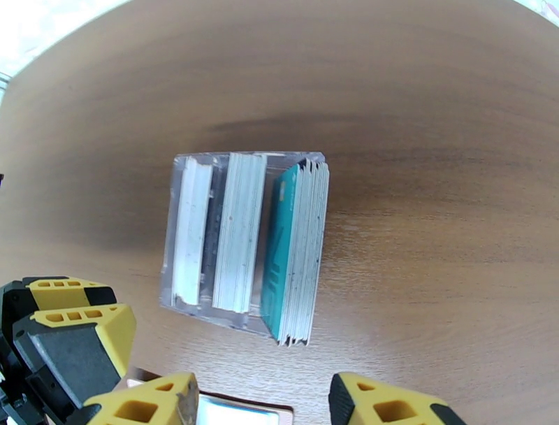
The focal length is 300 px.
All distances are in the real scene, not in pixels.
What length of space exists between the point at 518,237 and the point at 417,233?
10.2cm

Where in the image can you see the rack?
[170, 239]

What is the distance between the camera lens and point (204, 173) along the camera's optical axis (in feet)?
0.554

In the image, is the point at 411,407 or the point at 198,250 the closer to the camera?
the point at 411,407

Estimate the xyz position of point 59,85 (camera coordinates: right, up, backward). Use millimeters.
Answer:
(-307, 204, -282)

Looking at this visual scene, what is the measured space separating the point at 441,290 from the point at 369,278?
2.38 inches

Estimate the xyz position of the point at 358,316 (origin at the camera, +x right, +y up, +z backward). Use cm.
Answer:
(6.1, -6.4, -20.6)

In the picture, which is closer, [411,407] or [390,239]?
[411,407]

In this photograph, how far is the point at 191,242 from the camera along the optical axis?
0.558ft

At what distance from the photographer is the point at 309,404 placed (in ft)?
0.696

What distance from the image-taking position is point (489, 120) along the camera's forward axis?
0.187m

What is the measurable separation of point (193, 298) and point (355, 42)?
0.240 meters

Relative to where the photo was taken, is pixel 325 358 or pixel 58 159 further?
pixel 58 159

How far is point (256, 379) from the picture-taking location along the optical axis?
8.69 inches

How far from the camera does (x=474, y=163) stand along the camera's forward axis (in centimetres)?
19.0

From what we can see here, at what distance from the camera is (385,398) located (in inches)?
2.69

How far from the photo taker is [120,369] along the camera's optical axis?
0.127 m

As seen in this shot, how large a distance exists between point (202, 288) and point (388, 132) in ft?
0.569
